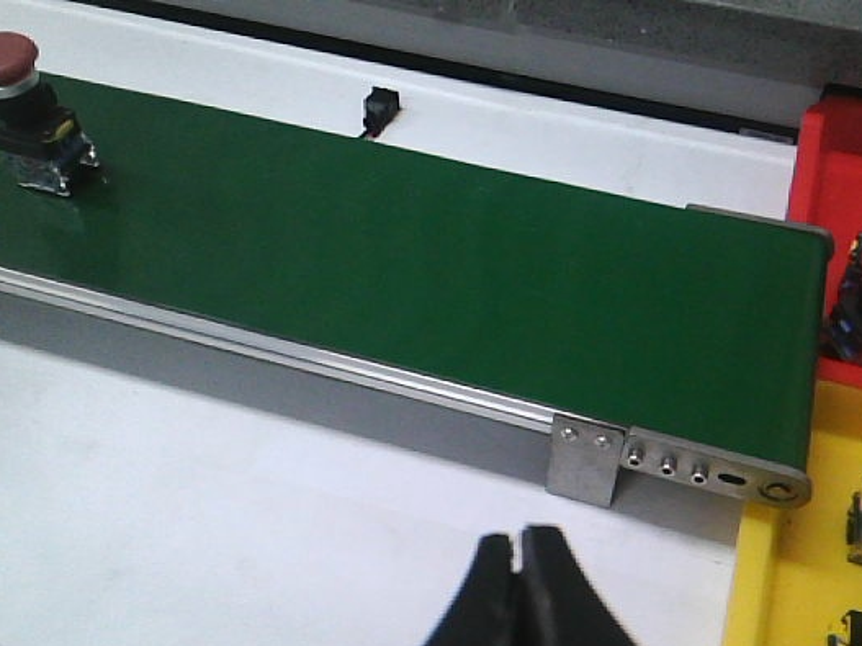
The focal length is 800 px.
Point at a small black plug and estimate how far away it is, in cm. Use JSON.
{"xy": [381, 107], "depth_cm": 59.6}
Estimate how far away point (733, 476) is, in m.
0.348
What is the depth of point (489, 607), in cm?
8.9
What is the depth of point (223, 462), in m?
0.420
